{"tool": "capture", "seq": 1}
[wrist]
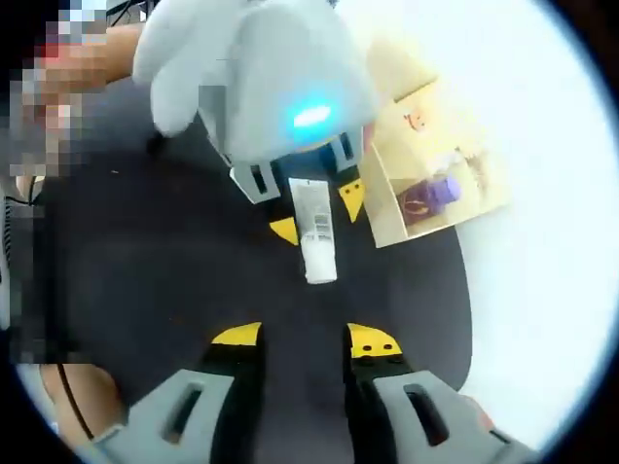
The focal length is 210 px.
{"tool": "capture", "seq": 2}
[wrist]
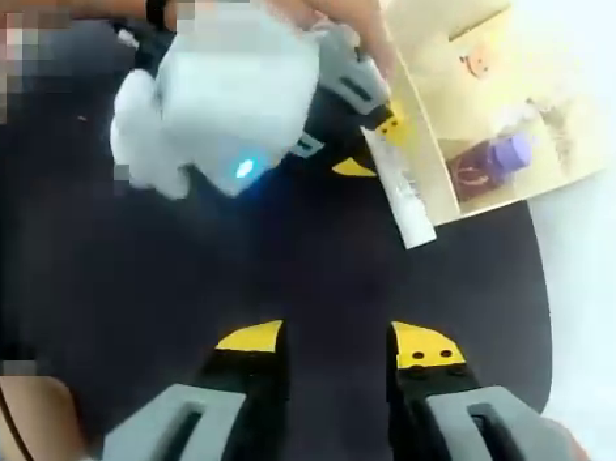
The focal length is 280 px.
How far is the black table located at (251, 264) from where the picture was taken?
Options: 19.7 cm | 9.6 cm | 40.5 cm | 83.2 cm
19.7 cm

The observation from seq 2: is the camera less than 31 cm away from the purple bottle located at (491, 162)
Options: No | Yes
Yes

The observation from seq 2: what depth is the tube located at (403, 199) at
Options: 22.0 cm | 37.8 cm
22.0 cm

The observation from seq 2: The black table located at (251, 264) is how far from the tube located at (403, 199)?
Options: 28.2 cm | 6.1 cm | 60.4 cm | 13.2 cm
13.2 cm

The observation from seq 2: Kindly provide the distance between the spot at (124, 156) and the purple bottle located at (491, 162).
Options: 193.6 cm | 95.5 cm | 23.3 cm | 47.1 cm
23.3 cm

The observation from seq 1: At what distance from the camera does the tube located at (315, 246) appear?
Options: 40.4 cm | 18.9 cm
18.9 cm

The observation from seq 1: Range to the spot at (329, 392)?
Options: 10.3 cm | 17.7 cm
17.7 cm

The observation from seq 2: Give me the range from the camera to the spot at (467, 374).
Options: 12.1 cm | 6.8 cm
6.8 cm

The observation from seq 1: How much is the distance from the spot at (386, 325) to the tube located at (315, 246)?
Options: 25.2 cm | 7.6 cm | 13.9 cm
13.9 cm

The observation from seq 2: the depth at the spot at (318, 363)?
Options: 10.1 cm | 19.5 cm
19.5 cm

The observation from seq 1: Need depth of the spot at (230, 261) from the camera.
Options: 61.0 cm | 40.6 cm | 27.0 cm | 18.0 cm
18.0 cm

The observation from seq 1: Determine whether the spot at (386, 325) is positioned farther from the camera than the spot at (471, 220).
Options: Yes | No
No

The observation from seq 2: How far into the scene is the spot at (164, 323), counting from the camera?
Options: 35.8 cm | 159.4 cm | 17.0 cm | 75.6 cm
17.0 cm

